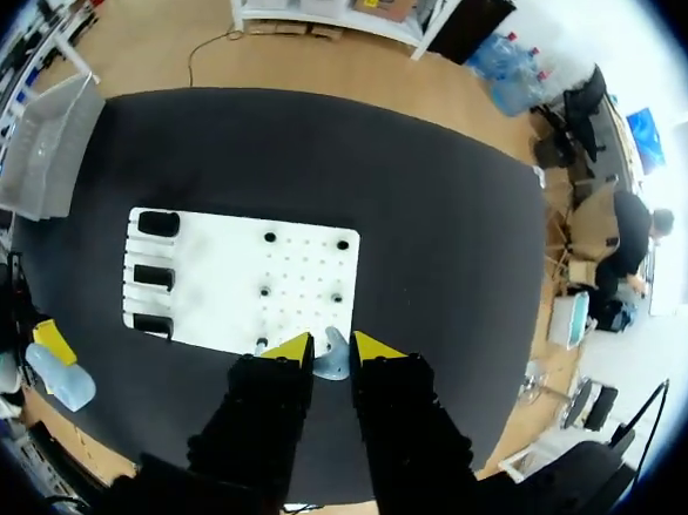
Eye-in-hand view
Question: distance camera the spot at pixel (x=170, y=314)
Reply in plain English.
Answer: 240mm or so.

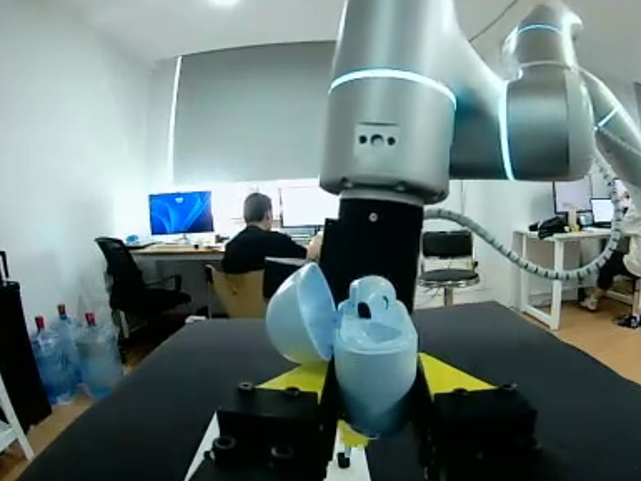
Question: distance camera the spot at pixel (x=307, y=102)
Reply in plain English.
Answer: 2830mm or so.

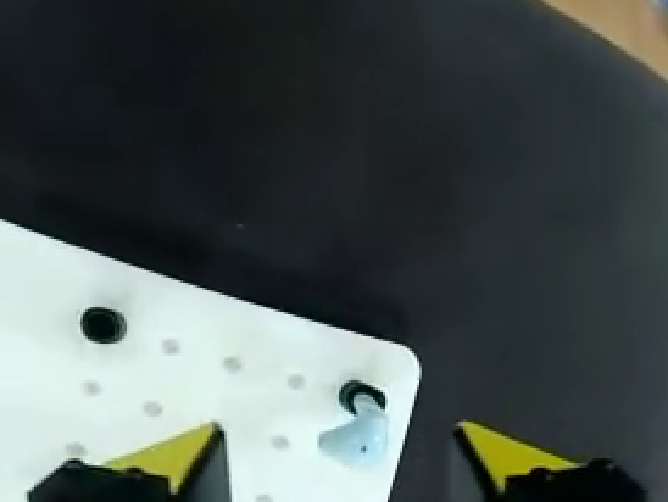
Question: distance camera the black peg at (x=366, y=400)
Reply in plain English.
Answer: 143mm or so.

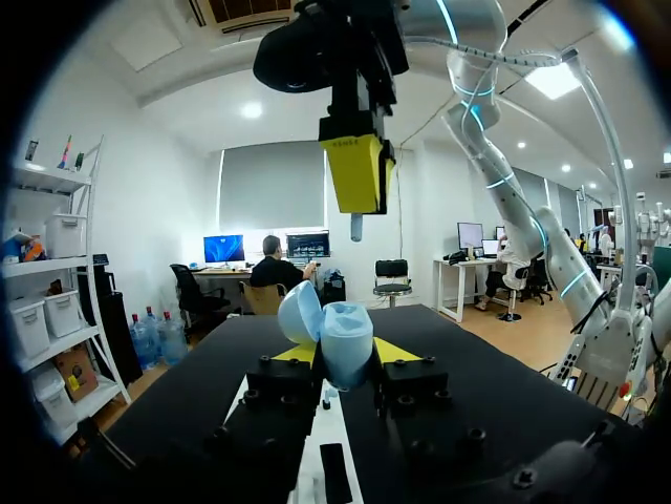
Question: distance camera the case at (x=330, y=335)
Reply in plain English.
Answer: 93mm or so.

